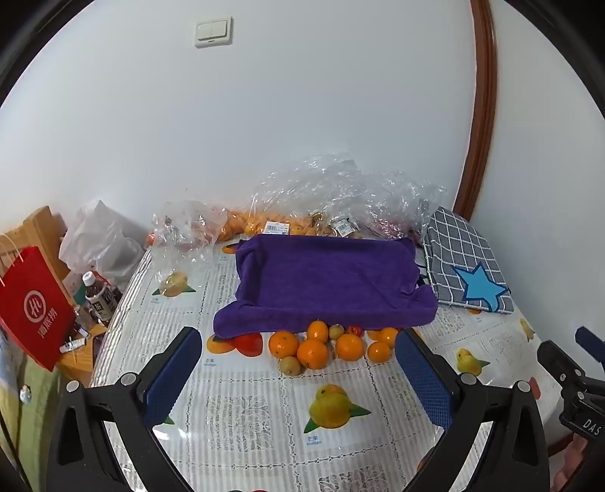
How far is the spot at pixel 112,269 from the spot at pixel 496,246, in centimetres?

around 113.1 centimetres

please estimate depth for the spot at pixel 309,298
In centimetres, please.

around 39.8 centimetres

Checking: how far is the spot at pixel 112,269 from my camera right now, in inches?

around 18.2 inches

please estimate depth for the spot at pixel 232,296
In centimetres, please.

around 39.3 centimetres

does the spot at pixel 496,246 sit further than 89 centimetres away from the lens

nope

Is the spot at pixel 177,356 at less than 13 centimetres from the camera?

yep

